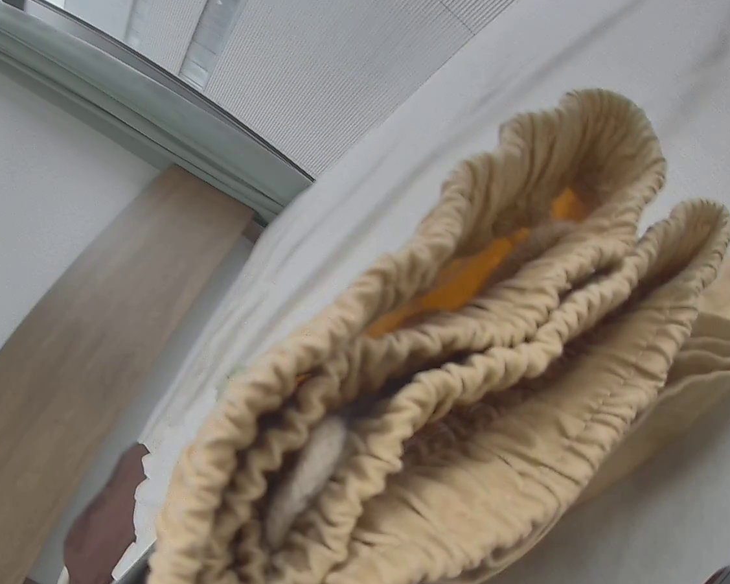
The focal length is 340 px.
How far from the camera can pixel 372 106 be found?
0.957 m

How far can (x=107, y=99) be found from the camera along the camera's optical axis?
866mm

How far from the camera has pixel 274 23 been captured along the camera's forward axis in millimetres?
817

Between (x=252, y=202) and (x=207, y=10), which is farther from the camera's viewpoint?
(x=252, y=202)

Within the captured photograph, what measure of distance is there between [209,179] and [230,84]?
1.154ft

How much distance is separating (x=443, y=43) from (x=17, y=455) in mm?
1524

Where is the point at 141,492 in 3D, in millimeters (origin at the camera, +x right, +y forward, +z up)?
(-248, 294, -239)

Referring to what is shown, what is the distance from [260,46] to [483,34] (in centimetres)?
65.4

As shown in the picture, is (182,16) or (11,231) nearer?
(11,231)

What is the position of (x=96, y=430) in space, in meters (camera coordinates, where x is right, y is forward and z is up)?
(-0.669, 0.638, -0.361)

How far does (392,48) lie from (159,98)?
2.454 feet

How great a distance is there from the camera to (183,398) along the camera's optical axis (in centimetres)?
62.2

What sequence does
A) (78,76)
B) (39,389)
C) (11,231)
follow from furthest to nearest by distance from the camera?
(78,76) > (11,231) > (39,389)

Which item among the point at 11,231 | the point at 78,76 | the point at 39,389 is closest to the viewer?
the point at 39,389

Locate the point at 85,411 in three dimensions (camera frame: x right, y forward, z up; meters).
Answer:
(-0.704, 0.635, -0.314)

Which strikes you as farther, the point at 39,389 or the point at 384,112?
the point at 384,112

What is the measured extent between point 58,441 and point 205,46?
128.2 centimetres

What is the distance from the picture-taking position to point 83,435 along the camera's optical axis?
609mm

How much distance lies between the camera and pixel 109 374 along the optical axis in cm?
71.2

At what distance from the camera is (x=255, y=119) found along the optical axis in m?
1.066

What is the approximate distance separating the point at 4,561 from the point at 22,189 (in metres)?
1.152

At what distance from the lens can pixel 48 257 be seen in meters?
0.731

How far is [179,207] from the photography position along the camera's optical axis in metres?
1.045
